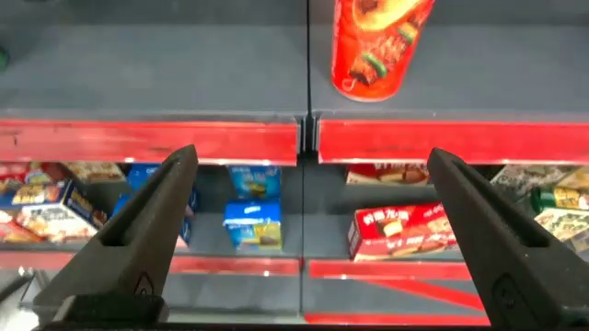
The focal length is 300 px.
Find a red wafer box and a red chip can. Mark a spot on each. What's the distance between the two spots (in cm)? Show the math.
Red wafer box: at (393, 231), depth ≈ 53.2 cm
Red chip can: at (377, 24), depth ≈ 21.5 cm
Gap in the image plane ≈ 24.7 cm
Depth gap = 53.2 − 21.5 = 31.7 cm
Distance = √(gap in the image plane² + depth gap²) = √(24.7² + 31.7²) = 40.2 cm
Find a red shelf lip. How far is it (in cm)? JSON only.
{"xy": [234, 142], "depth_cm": 27.6}
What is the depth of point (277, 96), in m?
0.279
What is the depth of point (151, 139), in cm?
27.7
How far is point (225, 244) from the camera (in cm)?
62.2
